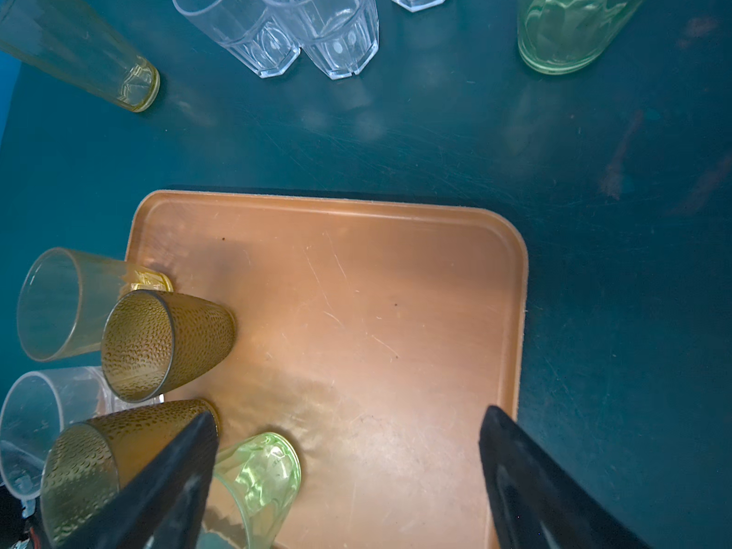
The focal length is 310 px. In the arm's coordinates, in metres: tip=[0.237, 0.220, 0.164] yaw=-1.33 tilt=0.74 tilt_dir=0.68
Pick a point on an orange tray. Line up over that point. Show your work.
Orange tray: pixel (373, 295)
Going straight down, the gripper lands at: (409, 359)
Gap right in the picture ≈ -0.025 m
Gap up in the picture ≈ 0.044 m
Picture right, in the arm's axes = (cos(yaw), sin(yaw)) = (cos(-1.33), sin(-1.33)) = (0.238, -0.971)
Picture up, in the arm's axes = (-sin(yaw), cos(yaw)) = (0.971, 0.238)
Move = gap right · picture right + gap up · picture up = -0.025 · (0.238, -0.971) + 0.044 · (0.971, 0.238) = (0.037, 0.035) m
Target = tip + move = (0.237, 0.220) + (0.037, 0.035) = (0.274, 0.255) m
Length of the move = √(0.037² + 0.035²) = 0.051 m
Lined up already (within 0.02 m)? 0.051 ≥ 0.02, so no
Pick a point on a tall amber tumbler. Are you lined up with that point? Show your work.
Tall amber tumbler: pixel (158, 364)
Going straight down, the gripper lands at: (409, 359)
Gap right in the picture ≈ -0.203 m
Gap up in the picture ≈ -0.008 m
Picture right, in the arm's axes = (cos(yaw), sin(yaw)) = (cos(-1.33), sin(-1.33)) = (0.238, -0.971)
Picture up, in the arm's axes = (-sin(yaw), cos(yaw)) = (0.971, 0.238)
Move = gap right · picture right + gap up · picture up = -0.203 · (0.238, -0.971) + (-0.008) · (0.971, 0.238) = (-0.056, 0.195) m
Target = tip + move = (0.237, 0.220) + (-0.056, 0.195) = (0.181, 0.415) m
Length of the move = √((-0.056)² + 0.195²) = 0.203 m
Lined up (within 0.02 m)? 0.203 ≥ 0.02, so no
